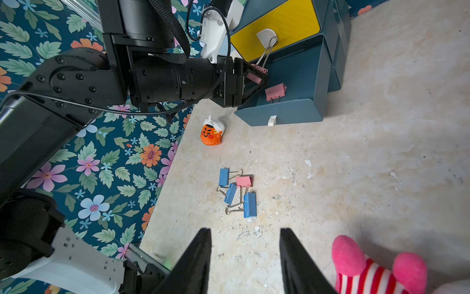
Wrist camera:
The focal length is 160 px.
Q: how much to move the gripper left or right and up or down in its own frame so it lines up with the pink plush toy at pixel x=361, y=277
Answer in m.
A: right: 0.139, then down: 0.131
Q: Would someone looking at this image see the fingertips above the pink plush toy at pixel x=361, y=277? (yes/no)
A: Yes.
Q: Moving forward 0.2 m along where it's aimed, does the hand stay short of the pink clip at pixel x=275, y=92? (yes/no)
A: Yes.
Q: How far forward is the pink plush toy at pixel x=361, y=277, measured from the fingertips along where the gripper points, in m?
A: 0.046
